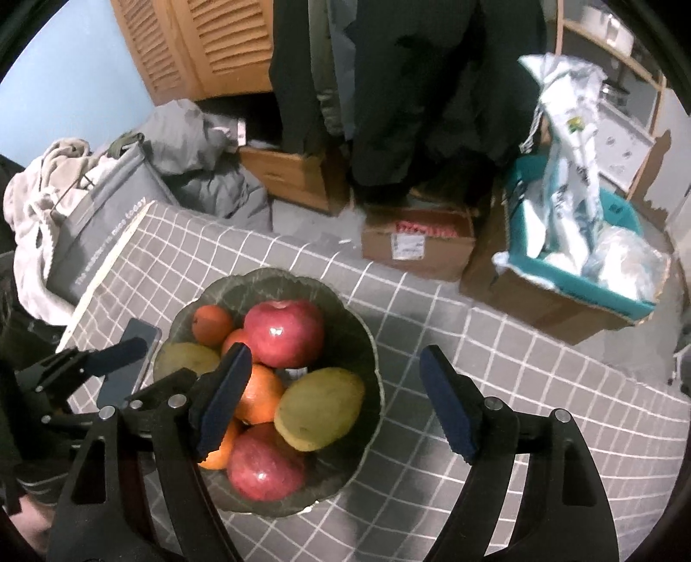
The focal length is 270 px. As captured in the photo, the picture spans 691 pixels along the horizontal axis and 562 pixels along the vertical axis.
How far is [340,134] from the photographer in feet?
1.452

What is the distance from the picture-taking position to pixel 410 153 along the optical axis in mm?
402

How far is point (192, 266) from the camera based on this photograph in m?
0.347

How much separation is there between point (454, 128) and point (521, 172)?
143mm

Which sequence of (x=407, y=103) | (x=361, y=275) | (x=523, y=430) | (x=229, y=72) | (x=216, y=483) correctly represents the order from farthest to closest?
1. (x=229, y=72)
2. (x=407, y=103)
3. (x=361, y=275)
4. (x=216, y=483)
5. (x=523, y=430)

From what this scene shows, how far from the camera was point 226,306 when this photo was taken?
299 millimetres

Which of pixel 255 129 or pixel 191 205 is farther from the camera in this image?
pixel 255 129

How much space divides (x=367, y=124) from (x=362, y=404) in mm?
366

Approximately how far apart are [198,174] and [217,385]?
0.780 m

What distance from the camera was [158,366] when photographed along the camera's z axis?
216mm

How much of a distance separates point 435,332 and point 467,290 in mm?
390

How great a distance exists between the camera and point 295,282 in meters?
0.291

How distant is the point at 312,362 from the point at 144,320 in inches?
10.93

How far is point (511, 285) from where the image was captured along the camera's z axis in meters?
0.355

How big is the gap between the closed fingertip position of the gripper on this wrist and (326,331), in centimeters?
11.7

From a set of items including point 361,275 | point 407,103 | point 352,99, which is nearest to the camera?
point 361,275

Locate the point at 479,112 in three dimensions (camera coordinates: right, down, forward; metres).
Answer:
(0.240, -0.276, 0.329)

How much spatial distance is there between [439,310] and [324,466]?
18.1cm

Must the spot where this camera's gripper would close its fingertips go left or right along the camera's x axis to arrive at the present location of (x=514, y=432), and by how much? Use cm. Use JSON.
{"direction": "right", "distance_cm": 5.1}

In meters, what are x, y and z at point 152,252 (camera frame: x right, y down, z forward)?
(-0.304, -0.045, 0.371)

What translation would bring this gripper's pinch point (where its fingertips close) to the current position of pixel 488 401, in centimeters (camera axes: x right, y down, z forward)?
(4.9, 0.3, -5.9)

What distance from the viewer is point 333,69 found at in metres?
0.326

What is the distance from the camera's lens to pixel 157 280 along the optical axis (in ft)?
1.144

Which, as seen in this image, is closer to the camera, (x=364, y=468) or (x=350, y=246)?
(x=364, y=468)

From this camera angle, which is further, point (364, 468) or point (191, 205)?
point (191, 205)

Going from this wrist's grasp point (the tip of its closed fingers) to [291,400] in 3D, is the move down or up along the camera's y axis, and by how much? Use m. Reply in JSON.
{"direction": "down", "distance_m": 0.054}

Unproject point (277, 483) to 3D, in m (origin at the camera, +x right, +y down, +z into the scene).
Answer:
(-0.042, 0.152, 0.153)
